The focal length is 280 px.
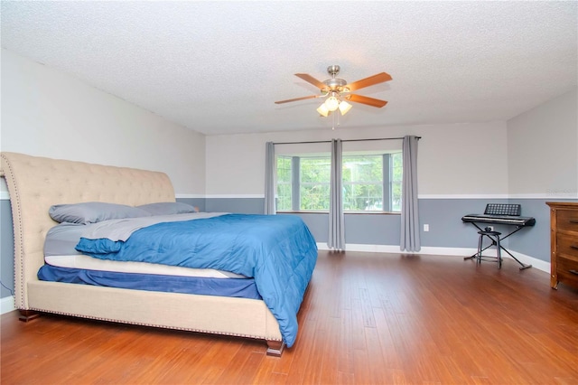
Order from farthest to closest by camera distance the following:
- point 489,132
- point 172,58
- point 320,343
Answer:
point 489,132
point 172,58
point 320,343

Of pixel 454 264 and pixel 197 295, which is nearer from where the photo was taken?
pixel 197 295

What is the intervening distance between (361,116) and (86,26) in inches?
136

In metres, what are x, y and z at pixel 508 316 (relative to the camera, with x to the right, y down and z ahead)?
(1.83, 1.03, 2.32)

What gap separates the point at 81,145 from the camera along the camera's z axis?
9.84 ft

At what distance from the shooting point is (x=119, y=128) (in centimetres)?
350

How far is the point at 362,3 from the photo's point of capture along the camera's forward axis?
1766mm

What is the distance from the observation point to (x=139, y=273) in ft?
6.77

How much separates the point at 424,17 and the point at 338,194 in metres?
3.33

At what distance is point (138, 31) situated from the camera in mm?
2064

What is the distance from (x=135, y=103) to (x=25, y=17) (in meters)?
1.76

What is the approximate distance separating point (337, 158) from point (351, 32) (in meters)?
3.06

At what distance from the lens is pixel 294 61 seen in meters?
2.53

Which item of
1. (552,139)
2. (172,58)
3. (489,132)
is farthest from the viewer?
(489,132)

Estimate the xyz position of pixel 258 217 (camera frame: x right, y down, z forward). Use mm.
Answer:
(-360, 296, 3320)

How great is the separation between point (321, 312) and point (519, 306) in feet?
5.93

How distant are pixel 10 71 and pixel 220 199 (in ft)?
11.8

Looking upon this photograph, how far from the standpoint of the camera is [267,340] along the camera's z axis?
5.89 feet

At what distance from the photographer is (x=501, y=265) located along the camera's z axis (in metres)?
4.05

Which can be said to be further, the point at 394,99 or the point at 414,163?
the point at 414,163

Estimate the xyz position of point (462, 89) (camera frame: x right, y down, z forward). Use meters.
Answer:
(1.99, -1.18, 3.19)

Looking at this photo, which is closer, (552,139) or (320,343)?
(320,343)

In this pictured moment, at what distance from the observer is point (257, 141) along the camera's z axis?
5.48 metres
